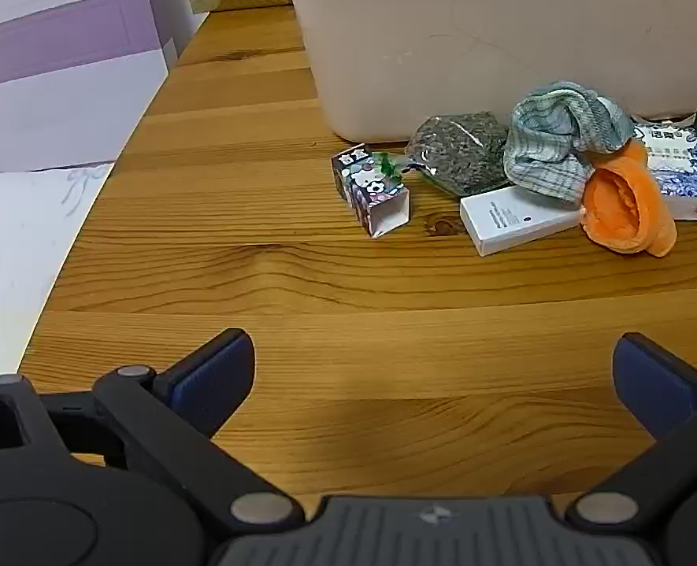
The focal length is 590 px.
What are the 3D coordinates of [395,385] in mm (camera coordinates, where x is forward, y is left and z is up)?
(268, -21, -47)

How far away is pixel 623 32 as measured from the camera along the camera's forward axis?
28.6 centimetres

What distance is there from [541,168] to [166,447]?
241 mm

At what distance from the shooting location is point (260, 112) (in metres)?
0.430

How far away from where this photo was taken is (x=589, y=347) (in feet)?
0.855

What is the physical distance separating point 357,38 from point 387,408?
0.195 meters

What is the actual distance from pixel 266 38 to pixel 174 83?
0.317ft

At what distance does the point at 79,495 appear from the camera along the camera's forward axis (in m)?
0.065

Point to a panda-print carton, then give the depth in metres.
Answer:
(370,191), 0.321 metres

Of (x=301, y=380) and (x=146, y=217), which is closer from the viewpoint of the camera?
(x=301, y=380)

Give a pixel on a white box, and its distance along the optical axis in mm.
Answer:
(518, 223), 299 mm

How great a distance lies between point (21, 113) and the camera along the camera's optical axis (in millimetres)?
807

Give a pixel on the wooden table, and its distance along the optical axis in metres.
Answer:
[357,313], 0.298 metres

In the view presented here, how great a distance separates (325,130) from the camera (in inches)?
15.77

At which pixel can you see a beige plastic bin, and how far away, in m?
(514,30), 0.290 m

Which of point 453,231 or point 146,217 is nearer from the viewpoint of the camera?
point 453,231

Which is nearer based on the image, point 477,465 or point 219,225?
point 477,465

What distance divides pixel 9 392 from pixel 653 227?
0.919ft

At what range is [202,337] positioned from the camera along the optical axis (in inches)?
11.95

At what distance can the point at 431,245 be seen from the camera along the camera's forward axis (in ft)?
1.046

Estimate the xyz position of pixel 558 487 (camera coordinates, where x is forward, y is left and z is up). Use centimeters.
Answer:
(22.2, -8.2, -8.7)

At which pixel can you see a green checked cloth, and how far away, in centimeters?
(554,140), 26.5 centimeters

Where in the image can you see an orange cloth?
[628,207]
